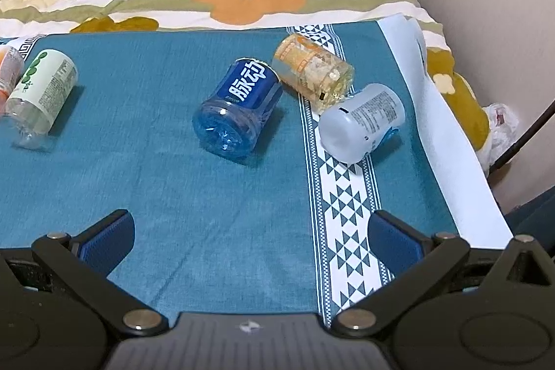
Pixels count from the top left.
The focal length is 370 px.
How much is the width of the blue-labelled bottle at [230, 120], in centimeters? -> 6
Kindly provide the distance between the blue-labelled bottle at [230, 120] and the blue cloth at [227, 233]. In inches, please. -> 4
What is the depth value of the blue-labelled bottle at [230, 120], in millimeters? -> 331
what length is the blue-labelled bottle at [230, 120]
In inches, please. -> 4
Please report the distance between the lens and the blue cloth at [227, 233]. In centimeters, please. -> 32
